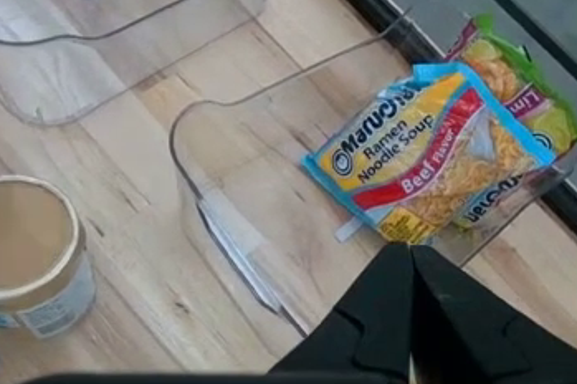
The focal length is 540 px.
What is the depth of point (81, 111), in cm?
38.5
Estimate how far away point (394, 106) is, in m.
0.372
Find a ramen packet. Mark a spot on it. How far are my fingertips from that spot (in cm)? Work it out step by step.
Where the fingertips would meet: at (412, 266), depth: about 10.9 cm
Ramen packet: at (435, 141), depth: about 36.7 cm
Forward = object depth - fingertip depth = 36.7 - 10.9 = 25.8 cm
Right of the fingertips: about 4.1 cm
Down from the fingertips: about -4.1 cm
Total distance = sqrt(forward^2 + right^2 + down^2) = sqrt(25.8^2 + 4.1^2 + (-4.1)^2) = 26.4 cm
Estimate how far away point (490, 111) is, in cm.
36.8
